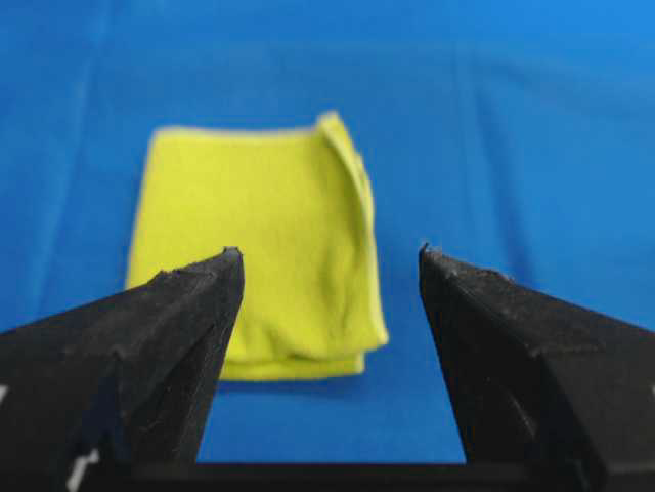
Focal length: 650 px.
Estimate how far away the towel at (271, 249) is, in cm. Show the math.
Real size ~ 14.1 cm
Edges: (129, 264), (373, 240)
Size in pixels = sqrt((373 - 129)**2 + (264 - 240)**2) = 245 px
Distance = focal length * real size / size in pixels = 650 * 14.1 / 245 = 37.4 cm
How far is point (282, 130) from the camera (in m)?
0.443
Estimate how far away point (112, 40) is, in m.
0.496
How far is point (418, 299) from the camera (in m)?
0.375
